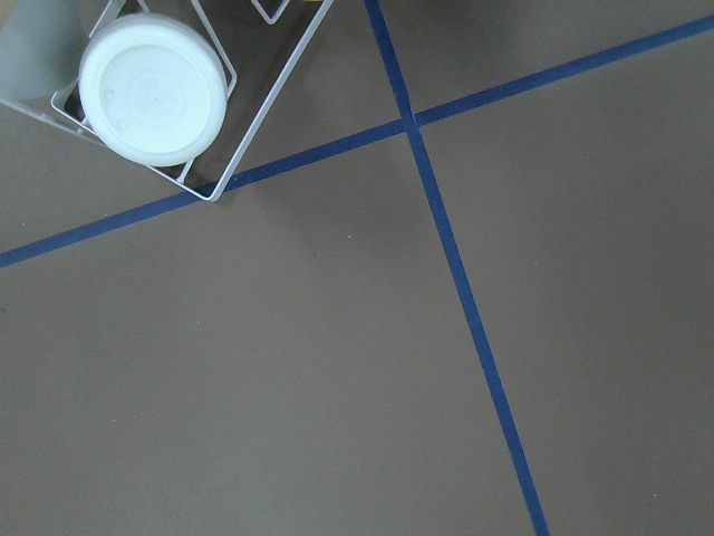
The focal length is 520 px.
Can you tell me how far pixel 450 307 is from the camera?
38.5cm

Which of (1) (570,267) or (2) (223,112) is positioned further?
(1) (570,267)

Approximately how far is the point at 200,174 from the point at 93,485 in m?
0.25

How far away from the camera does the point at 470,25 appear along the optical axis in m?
0.37

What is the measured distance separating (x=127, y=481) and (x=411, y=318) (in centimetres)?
25.0

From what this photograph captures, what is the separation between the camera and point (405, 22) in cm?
37.2

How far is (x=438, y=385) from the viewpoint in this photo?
1.274 ft

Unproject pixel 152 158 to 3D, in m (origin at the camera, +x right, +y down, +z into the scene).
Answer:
(-0.088, -0.048, 0.222)

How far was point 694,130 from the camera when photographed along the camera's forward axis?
374mm

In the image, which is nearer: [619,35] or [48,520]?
[619,35]

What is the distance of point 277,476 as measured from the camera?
0.39 m

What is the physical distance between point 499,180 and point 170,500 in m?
0.35

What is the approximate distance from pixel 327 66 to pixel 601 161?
21.0cm

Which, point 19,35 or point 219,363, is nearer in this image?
point 19,35

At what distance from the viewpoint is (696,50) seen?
14.57 inches

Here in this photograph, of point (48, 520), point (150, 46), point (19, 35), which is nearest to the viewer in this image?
point (150, 46)

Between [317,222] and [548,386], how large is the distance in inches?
8.30

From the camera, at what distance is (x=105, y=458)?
395 mm

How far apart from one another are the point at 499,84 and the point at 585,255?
5.48 inches

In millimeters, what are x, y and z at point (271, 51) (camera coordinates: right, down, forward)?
(-62, -158, 374)

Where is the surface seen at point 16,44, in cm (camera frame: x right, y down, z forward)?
(-16.3, -10.8, 24.6)

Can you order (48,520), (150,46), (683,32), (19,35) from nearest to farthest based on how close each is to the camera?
1. (150,46)
2. (19,35)
3. (683,32)
4. (48,520)

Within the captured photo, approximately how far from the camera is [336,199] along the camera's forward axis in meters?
0.38
